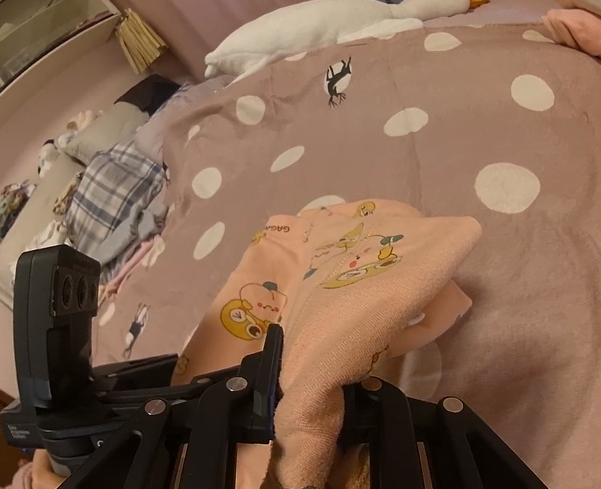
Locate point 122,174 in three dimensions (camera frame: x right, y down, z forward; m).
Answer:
(-0.644, -0.265, 0.802)

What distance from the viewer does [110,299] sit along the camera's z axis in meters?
0.494

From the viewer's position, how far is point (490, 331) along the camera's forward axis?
0.128m

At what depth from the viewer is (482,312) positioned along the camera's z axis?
0.452ft

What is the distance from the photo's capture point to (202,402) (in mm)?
67

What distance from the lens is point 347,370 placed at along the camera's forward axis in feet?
0.254

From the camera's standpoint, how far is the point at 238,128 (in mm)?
520

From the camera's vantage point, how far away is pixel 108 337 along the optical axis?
40.3 centimetres

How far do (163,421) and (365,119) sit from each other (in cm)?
42.6

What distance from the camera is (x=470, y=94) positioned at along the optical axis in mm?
273

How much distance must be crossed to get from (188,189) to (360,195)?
1.306 feet

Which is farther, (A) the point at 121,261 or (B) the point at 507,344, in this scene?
(A) the point at 121,261

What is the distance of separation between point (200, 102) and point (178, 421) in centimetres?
65.9

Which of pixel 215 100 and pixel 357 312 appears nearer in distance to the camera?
pixel 357 312

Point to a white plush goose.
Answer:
(337, 20)

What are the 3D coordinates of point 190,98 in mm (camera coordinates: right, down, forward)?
(-432, -589, 895)

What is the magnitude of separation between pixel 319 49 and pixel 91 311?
58.2 centimetres

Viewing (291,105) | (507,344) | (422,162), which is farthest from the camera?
(291,105)
